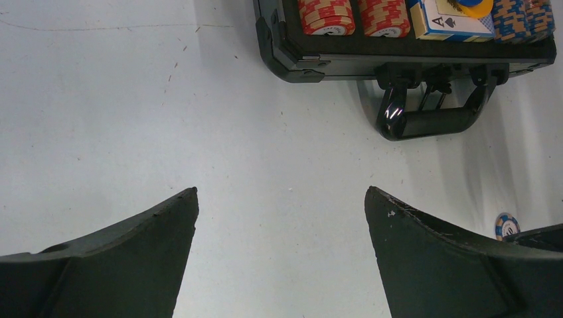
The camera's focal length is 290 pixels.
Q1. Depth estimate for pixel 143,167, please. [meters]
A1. About 0.193 m.

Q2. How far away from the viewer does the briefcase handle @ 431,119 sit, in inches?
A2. About 10.6 in.

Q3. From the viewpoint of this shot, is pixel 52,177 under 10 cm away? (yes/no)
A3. No.

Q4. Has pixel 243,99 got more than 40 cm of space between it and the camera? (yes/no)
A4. No.

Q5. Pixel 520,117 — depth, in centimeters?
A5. About 36.3 cm.

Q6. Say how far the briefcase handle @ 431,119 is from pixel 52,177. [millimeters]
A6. About 302 mm.

